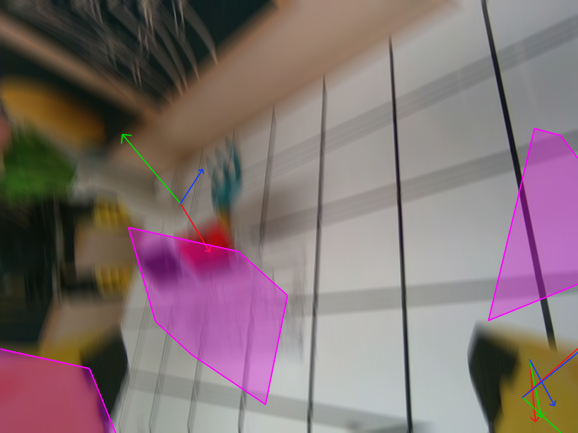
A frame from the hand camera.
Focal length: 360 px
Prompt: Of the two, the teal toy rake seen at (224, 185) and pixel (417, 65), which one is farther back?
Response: the teal toy rake seen at (224, 185)

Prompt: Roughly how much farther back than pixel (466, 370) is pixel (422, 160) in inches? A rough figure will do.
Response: 3 in

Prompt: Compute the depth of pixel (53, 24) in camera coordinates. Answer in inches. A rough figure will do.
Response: 19 in

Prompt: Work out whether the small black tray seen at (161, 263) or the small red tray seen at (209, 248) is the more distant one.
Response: the small black tray

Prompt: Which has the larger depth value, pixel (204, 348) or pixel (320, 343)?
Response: pixel (204, 348)

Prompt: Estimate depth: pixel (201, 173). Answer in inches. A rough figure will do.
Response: 26 in

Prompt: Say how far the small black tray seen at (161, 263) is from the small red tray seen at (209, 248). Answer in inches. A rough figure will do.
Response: 4 in

